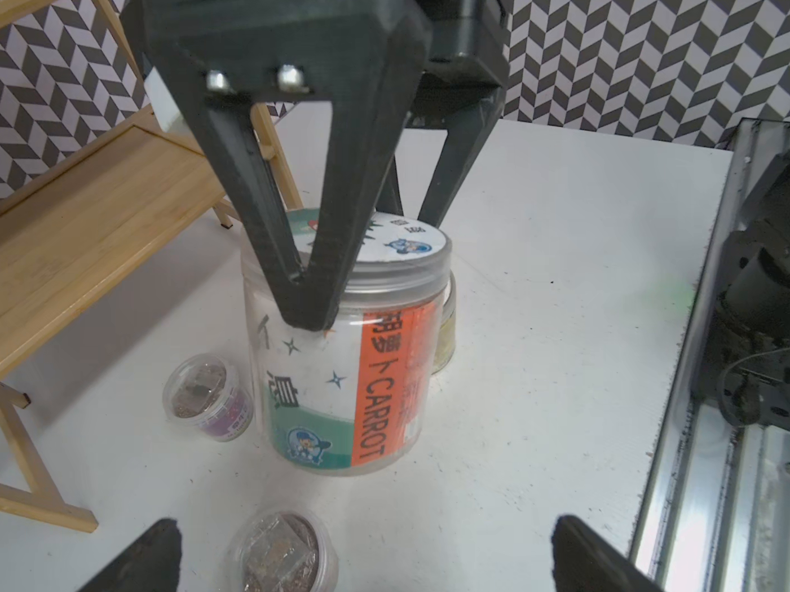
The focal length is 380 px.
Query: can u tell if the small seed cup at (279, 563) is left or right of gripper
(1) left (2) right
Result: (1) left
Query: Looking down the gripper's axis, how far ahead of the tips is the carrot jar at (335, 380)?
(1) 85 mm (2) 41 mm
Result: (2) 41 mm
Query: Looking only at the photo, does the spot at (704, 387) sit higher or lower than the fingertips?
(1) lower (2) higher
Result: (2) higher
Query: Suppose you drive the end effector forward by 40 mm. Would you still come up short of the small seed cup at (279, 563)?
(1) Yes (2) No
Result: (1) Yes
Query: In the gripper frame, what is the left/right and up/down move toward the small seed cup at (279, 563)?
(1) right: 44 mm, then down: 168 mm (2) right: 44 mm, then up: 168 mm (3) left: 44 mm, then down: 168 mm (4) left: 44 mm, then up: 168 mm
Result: (3) left: 44 mm, then down: 168 mm
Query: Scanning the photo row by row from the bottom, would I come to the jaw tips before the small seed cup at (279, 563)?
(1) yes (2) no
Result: (2) no
